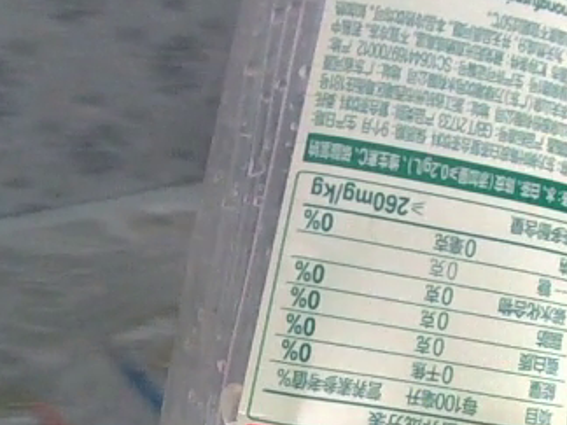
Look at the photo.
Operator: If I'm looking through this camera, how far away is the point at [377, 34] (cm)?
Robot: 8.6 cm
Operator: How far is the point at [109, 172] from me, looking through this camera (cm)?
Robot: 52.5 cm
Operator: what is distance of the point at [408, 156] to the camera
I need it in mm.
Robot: 83 mm
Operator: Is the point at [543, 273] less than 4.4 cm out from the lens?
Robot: no
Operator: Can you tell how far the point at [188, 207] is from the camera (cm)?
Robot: 52.8 cm
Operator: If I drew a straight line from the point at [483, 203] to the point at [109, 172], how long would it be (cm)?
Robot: 46.9 cm
